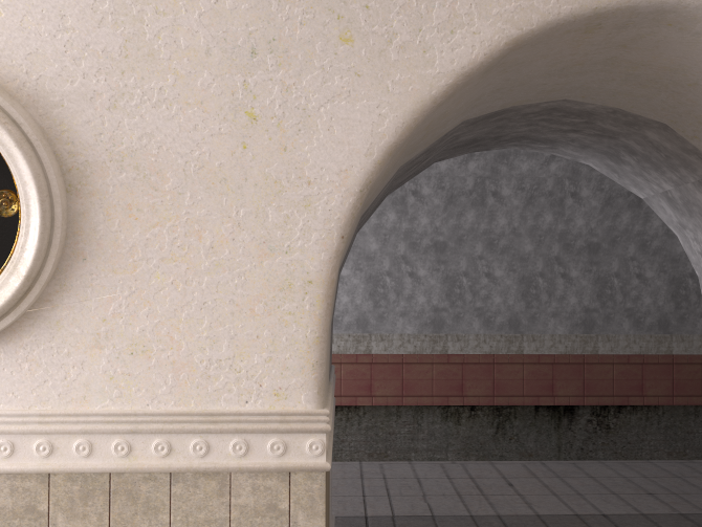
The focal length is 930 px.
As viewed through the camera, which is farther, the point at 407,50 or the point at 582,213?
the point at 582,213

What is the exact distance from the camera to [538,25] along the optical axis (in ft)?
11.7

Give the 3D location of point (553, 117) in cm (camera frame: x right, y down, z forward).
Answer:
(128, -92, 584)

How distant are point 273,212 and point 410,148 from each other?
1114 mm

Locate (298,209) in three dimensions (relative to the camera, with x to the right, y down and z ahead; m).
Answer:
(-0.22, -0.22, 3.84)

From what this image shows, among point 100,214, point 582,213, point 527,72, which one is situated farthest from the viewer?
point 582,213

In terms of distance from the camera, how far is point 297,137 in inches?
148

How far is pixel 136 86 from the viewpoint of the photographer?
367 centimetres

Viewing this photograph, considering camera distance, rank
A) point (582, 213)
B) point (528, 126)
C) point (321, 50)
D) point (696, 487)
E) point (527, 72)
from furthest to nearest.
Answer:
point (582, 213)
point (696, 487)
point (528, 126)
point (527, 72)
point (321, 50)

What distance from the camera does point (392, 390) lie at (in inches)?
476

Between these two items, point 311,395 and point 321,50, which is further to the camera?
point 311,395

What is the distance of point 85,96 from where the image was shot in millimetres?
3686

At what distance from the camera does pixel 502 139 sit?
6.60m

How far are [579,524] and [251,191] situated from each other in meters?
4.39

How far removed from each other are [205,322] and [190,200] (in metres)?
0.51

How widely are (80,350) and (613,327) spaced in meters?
9.42

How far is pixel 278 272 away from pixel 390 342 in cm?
831

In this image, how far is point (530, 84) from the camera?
475 cm

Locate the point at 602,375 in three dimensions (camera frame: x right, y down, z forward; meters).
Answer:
(3.33, 1.48, 12.14)

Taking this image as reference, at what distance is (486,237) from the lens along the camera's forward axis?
11868 millimetres

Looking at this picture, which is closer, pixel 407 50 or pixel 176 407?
pixel 407 50

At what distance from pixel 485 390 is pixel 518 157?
310 centimetres

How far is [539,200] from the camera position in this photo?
38.1 ft
